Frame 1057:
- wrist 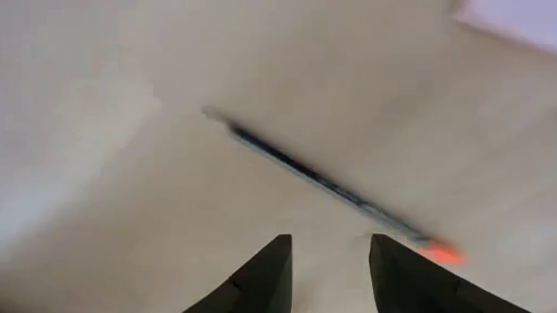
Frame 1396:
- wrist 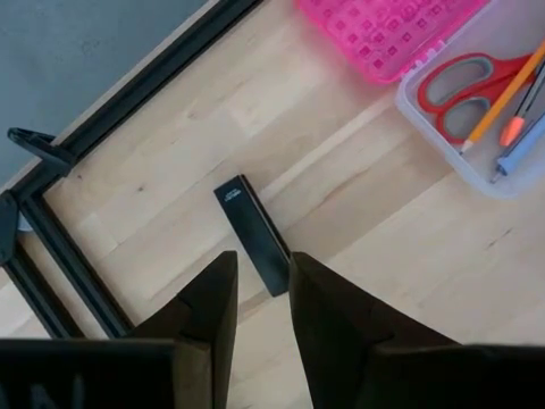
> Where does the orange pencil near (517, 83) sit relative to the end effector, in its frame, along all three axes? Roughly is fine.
242 millimeters right, 49 millimeters up, 243 millimeters forward.
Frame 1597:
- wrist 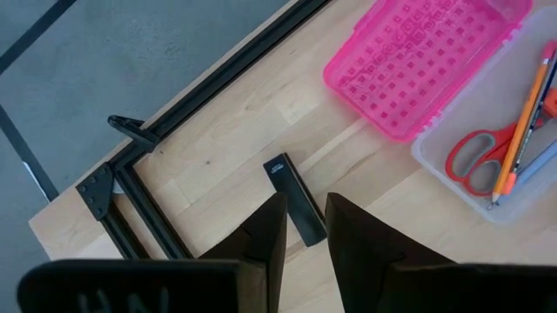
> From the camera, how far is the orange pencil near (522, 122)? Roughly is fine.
328 millimeters.
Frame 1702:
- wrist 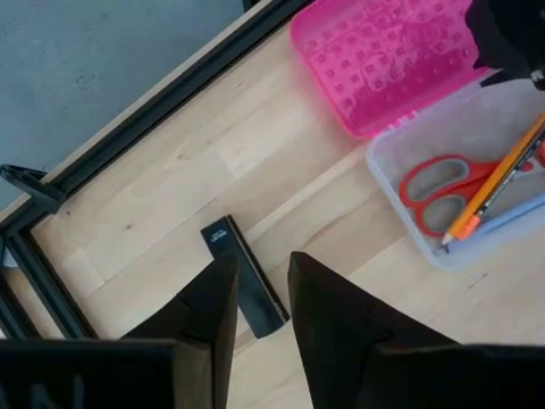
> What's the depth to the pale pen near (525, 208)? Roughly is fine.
345 millimeters.
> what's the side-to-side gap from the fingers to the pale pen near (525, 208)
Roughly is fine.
268 millimeters right.
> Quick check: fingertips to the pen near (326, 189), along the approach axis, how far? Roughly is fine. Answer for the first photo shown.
112 millimeters.
